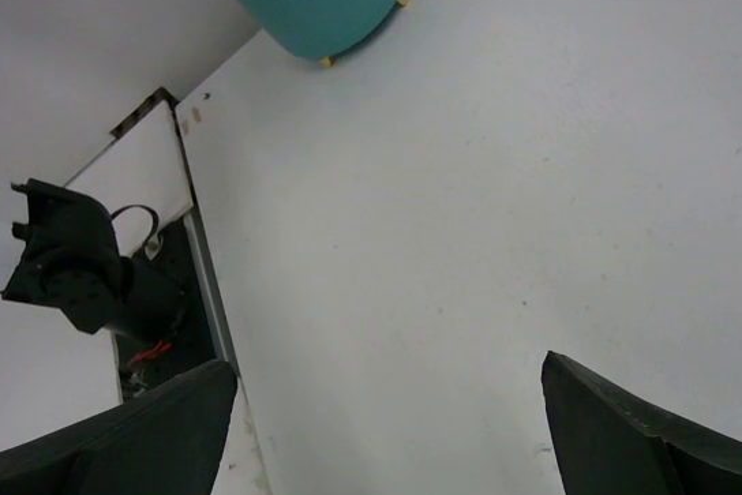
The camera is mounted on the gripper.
Tell me the distance between the camera and the teal organizer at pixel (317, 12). Roughly is fine. Don't use digits.
Answer:
Four hundred forty millimetres
What lateral offset do the fingertips have to make up to be aligned with the teal organizer? Roughly is fine. Don't use digits.
Answer:
Left sixty-six millimetres
